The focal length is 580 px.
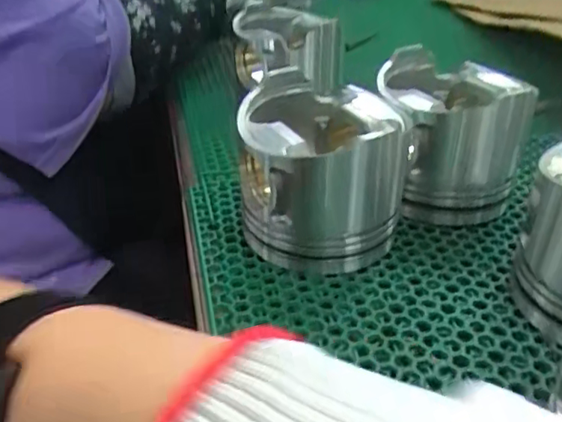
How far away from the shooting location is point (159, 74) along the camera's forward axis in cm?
65.9

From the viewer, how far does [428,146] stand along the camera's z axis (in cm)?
41.0

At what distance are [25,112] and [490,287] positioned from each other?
577 mm

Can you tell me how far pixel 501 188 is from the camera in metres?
0.421

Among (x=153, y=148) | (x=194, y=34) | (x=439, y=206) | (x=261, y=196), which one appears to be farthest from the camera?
(x=153, y=148)

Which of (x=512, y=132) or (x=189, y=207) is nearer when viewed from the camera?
(x=512, y=132)

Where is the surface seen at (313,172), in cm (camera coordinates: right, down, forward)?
(2.0, -2.3, 34.7)

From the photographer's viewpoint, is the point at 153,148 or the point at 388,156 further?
the point at 153,148

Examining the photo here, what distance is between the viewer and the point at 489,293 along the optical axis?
1.200ft

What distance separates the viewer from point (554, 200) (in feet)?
1.048

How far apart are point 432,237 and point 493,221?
0.051 meters

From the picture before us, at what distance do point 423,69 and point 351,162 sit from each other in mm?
162

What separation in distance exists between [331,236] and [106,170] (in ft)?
1.517

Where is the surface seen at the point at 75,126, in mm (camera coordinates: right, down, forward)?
(-195, -80, 546)

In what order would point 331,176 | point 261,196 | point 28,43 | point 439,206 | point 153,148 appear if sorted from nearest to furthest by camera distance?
point 331,176 → point 261,196 → point 439,206 → point 28,43 → point 153,148

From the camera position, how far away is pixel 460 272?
1.265ft

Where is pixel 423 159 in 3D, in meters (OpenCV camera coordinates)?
(0.102, -0.037, 0.414)

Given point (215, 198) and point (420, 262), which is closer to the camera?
point (420, 262)

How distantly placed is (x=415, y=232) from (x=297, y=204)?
0.105 m

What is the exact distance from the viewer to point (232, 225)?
16.87 inches

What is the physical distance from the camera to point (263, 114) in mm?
416

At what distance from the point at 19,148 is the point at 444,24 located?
2.604 feet

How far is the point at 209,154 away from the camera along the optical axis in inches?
21.53
